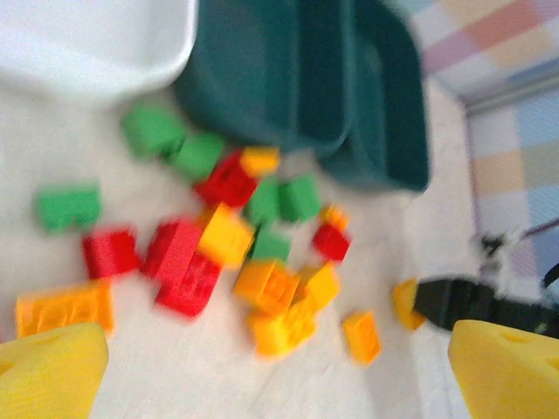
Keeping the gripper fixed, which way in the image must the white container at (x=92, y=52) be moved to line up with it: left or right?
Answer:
Right.
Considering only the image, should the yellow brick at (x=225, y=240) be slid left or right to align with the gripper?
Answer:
Right.
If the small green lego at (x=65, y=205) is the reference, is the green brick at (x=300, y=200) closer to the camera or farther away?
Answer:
Farther.
